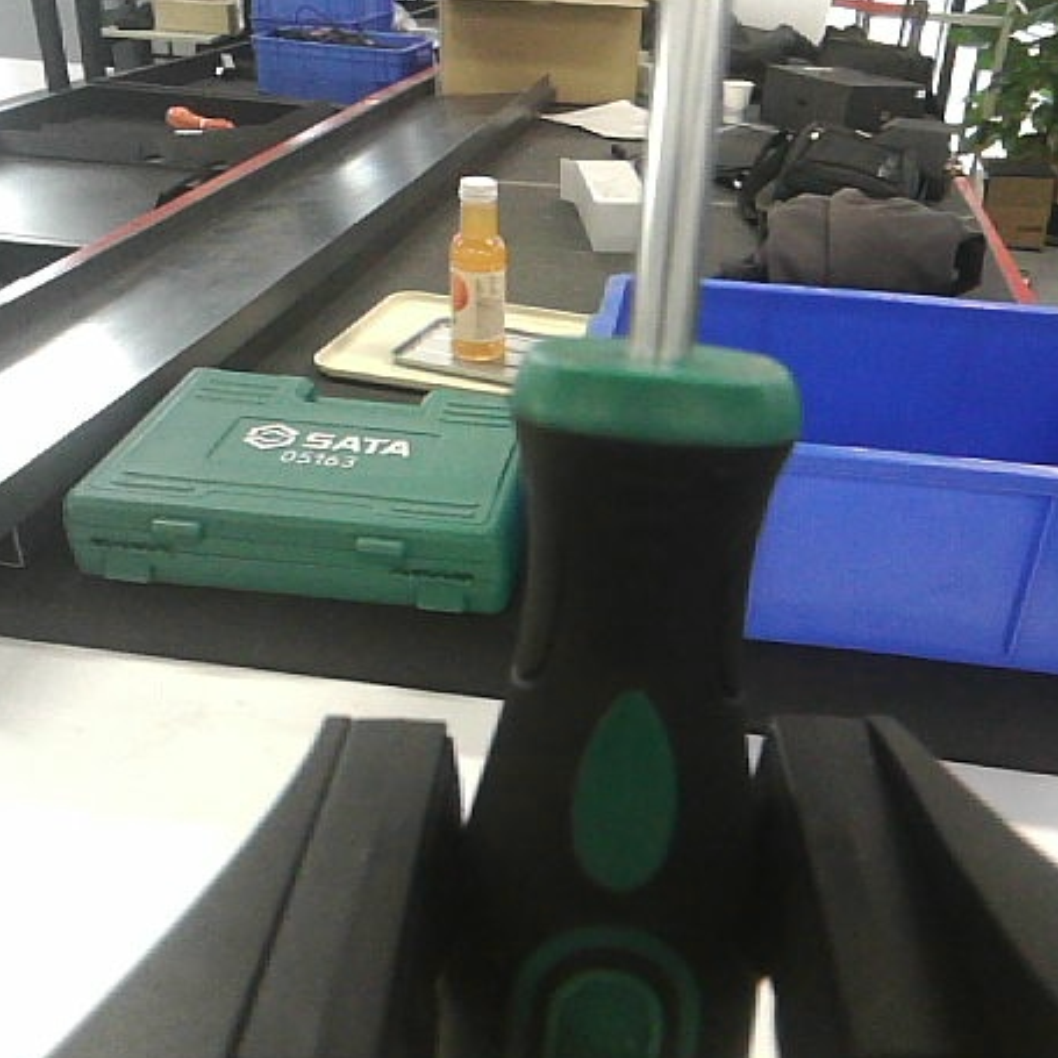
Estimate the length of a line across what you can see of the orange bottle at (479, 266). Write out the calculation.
Physical size ≈ 19.7 cm
Opposite edges: (479, 177), (479, 361)
Size in pixels = 361 - 177 = 184 px
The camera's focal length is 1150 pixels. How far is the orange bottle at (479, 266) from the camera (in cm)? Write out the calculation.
Distance from the camera = focal length × physical size / size in pixels = 1150 × 19.7 / 184 = 123.1 cm
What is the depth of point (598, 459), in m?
0.09
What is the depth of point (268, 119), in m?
2.71
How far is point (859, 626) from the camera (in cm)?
83.3
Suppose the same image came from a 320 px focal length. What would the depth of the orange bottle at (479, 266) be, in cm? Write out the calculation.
Distance from the camera = focal length × physical size / size in pixels = 320 × 19.7 / 184 = 34.3 cm
